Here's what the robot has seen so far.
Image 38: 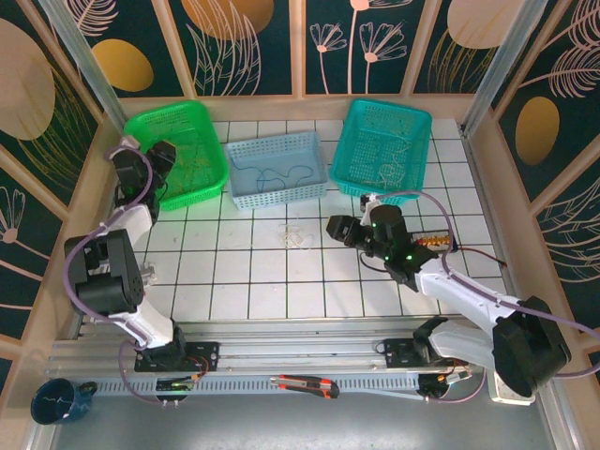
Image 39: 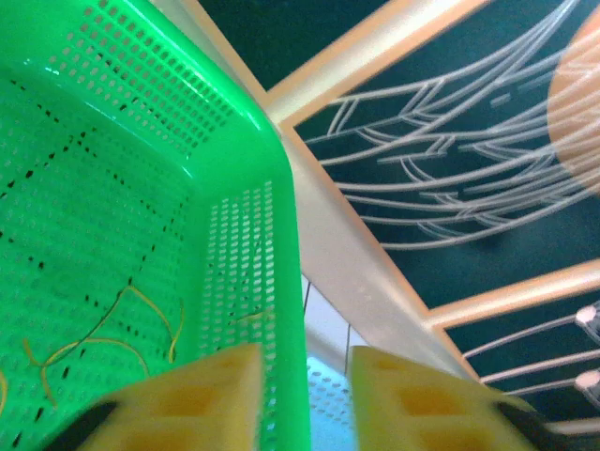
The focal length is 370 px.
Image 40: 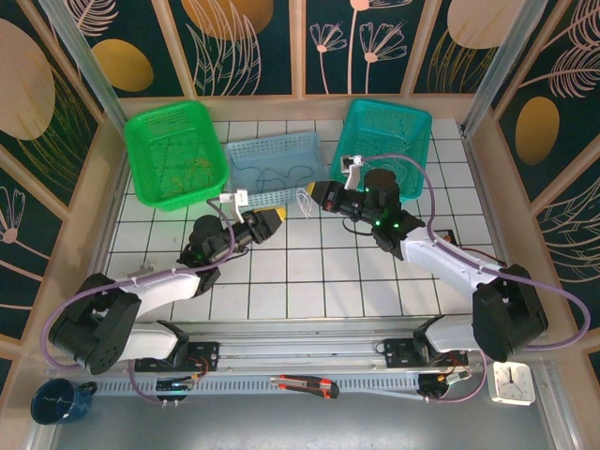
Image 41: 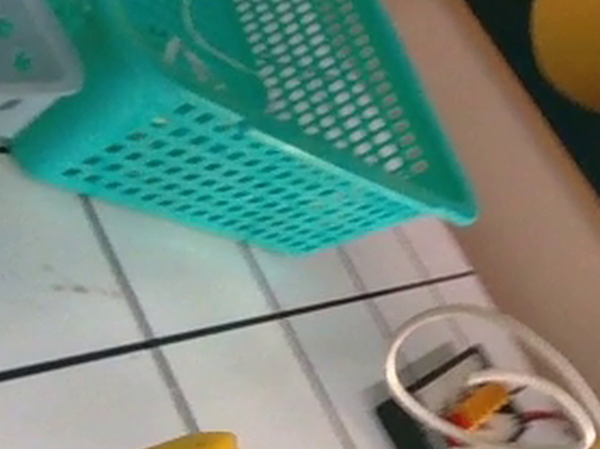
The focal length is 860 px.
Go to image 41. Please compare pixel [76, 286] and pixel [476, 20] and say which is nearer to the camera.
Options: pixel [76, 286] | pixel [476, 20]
pixel [76, 286]
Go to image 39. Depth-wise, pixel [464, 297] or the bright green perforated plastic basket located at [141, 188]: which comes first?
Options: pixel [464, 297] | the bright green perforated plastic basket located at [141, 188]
the bright green perforated plastic basket located at [141, 188]
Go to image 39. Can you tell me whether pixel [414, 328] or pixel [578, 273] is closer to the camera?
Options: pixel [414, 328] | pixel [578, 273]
pixel [578, 273]
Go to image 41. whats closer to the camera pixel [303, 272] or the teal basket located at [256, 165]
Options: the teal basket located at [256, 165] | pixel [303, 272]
the teal basket located at [256, 165]
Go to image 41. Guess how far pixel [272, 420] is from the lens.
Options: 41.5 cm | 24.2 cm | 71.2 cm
41.5 cm
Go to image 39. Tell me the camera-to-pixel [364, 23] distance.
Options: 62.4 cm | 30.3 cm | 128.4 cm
30.3 cm
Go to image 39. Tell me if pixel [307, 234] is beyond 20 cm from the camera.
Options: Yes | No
Yes
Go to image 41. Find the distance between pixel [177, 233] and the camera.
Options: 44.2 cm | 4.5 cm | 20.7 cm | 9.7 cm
44.2 cm
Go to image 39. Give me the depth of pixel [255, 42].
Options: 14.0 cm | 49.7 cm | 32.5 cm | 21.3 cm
32.5 cm
